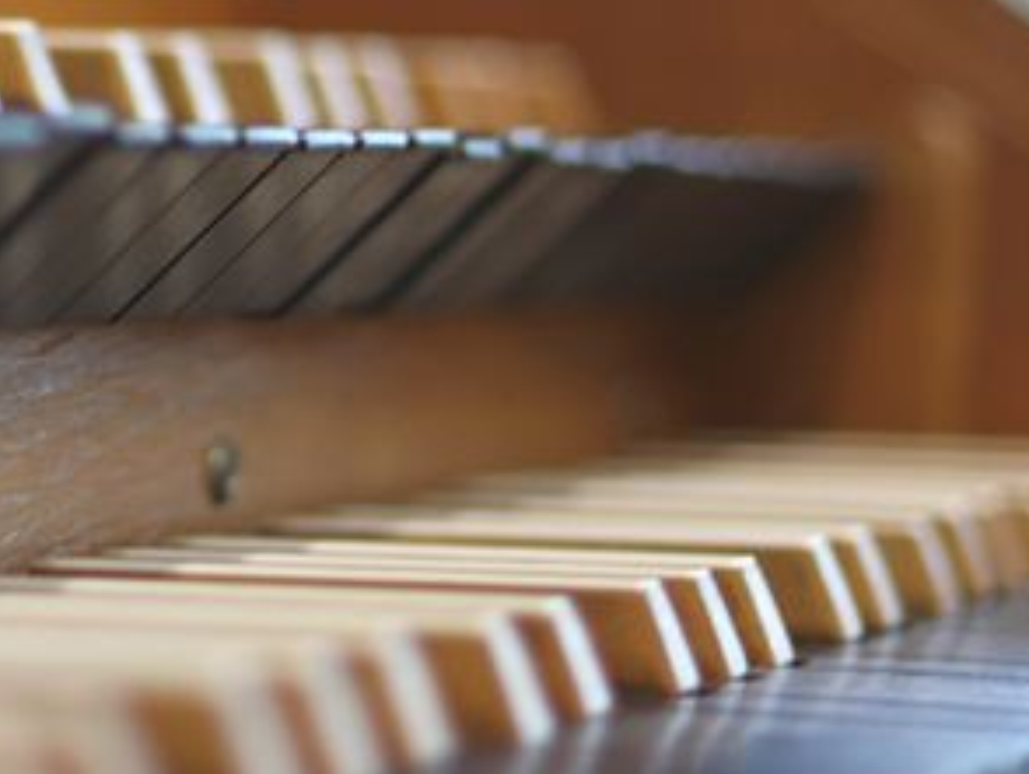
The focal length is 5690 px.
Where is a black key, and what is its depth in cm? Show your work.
Location: (243, 222)
Edges: (134, 320), (344, 131)
Size in the image = sqrt((344 - 134)^2 + (320 - 131)^2) = 283 px
Actual size ≈ 3.3 cm
Depth = focal length * actual size / size in the image = 5690 * 3.3 / 283 = 66.3 cm
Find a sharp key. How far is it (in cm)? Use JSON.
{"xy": [362, 649], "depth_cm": 56.5}
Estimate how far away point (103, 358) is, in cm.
67.1
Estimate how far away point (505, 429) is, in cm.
80.1
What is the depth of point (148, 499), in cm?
68.4
